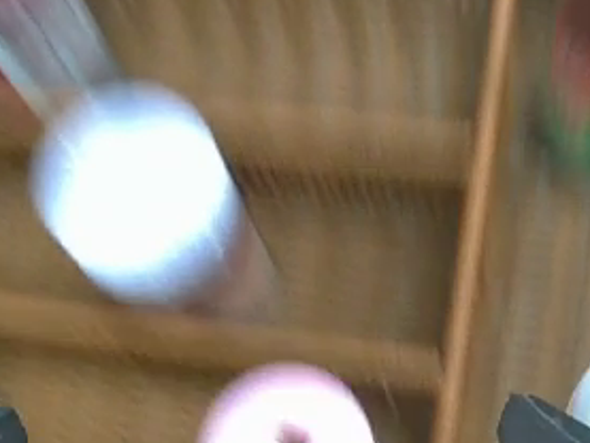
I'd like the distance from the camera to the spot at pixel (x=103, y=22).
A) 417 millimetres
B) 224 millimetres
A

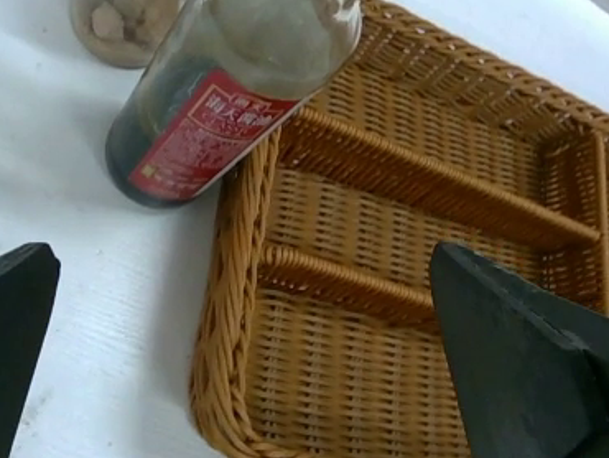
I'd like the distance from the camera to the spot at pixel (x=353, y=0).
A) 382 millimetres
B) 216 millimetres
B

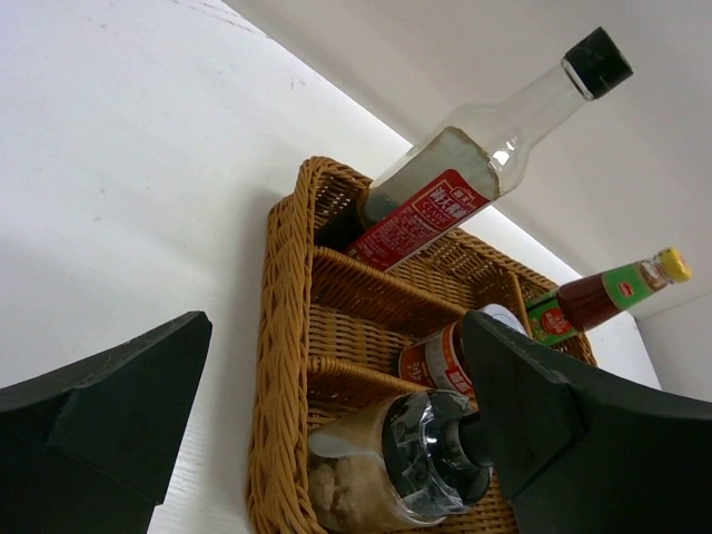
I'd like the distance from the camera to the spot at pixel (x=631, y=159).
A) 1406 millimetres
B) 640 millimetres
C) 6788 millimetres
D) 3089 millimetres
B

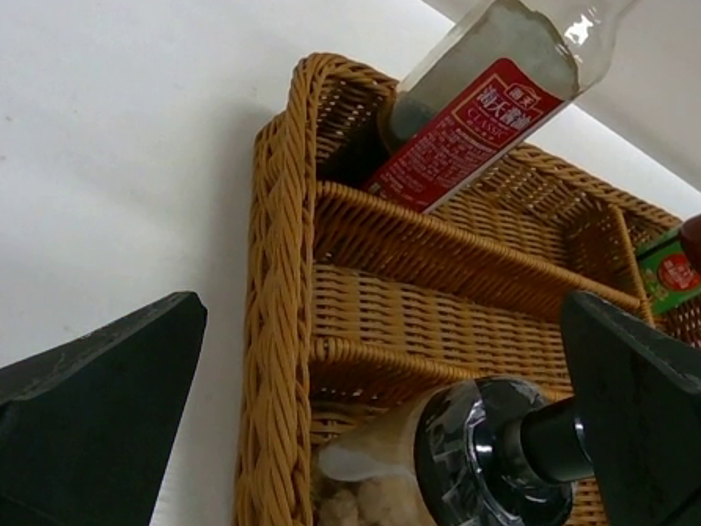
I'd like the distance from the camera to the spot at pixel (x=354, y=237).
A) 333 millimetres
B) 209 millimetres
A

